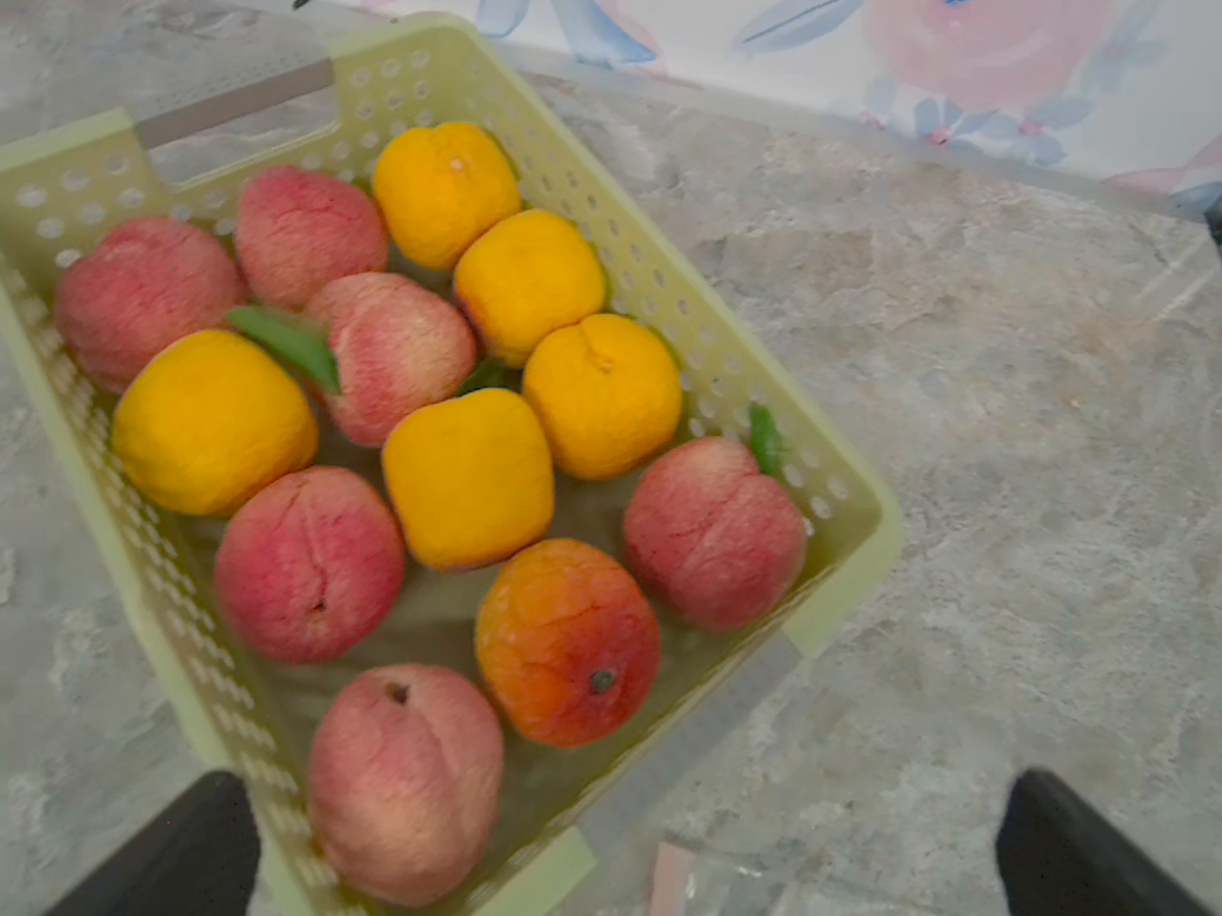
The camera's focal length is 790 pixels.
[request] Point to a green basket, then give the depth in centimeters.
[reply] (44, 199), 29.5 centimeters
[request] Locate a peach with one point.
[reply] (405, 799)
